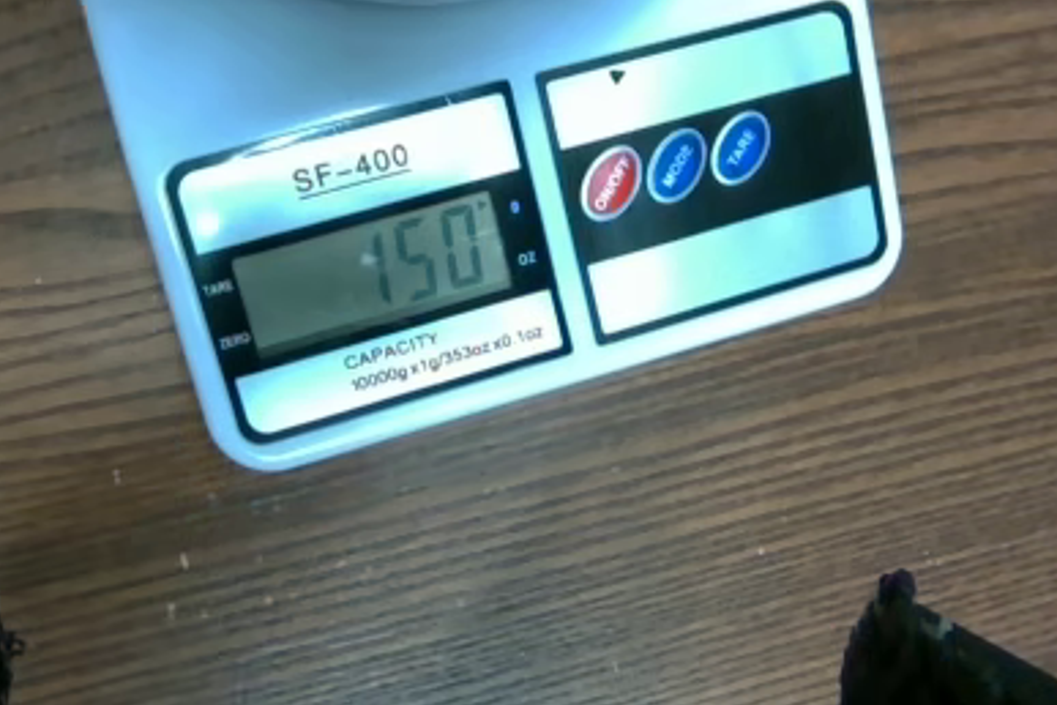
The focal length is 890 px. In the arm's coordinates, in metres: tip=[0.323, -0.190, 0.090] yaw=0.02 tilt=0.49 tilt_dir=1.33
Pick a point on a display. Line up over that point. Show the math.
Display: pixel (411, 263)
Where the gripper would land: (372, 488)
Offset right in the image ≈ 0.006 m
Offset up in the image ≈ 0.047 m
Image right, in the arm's axes = (cos(yaw), sin(yaw)) = (cos(0.02), sin(0.02)) = (1.000, 0.020)
Image up, in the arm's axes = (-sin(yaw), cos(yaw)) = (-0.020, 1.000)
Move = offset right · image right + offset up · image up = 0.006 · (1.000, 0.020) + 0.047 · (-0.020, 1.000) = (0.005, 0.047) m
Target = tip + move = (0.323, -0.190) + (0.005, 0.047) = (0.328, -0.143) m
Distance to move = √(0.005² + 0.047²) = 0.047 m
Lined up already (within 0.02 m)? 0.047 ≥ 0.02, so no
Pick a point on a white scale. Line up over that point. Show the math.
White scale: pixel (501, 195)
Where the gripper would land: (372, 488)
Offset right in the image ≈ 0.024 m
Offset up in the image ≈ 0.061 m
Image right, in the arm's axes = (cos(yaw), sin(yaw)) = (cos(0.02), sin(0.02)) = (1.000, 0.020)
Image up, in the arm's axes = (-sin(yaw), cos(yaw)) = (-0.020, 1.000)
Move = offset right · image right + offset up · image up = 0.024 · (1.000, 0.020) + 0.061 · (-0.020, 1.000) = (0.023, 0.061) m
Target = tip + move = (0.323, -0.190) + (0.023, 0.061) = (0.346, -0.129) m
Distance to move = √(0.023² + 0.061²) = 0.065 m
Lined up already (within 0.02 m)? 0.065 ≥ 0.02, so no
